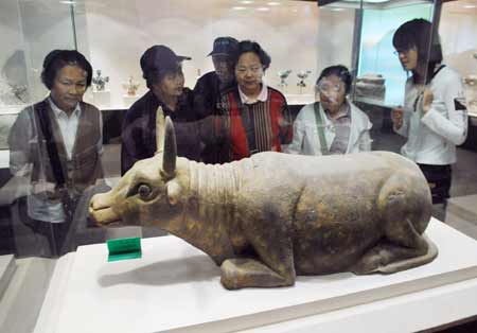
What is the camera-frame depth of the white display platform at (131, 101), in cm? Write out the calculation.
Edge pixels: (122, 96), (140, 96)
Real span parallel to the image plane ≈ 8.4 cm
Apparent span = 140 - 122 = 18 px
Focal length ≈ 360 px
Depth = focal length · real span / apparent span = 360 · 8.4 / 18 = 168.0 cm
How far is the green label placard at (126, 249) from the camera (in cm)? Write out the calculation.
Edge pixels: (107, 250), (141, 247)
Real span parallel to the image plane ≈ 13.6 cm
Apparent span = √((141 - 107)² + (250 - 247)²) = 34 px
Depth = focal length · real span / apparent span = 360 · 13.6 / 34 = 144.0 cm
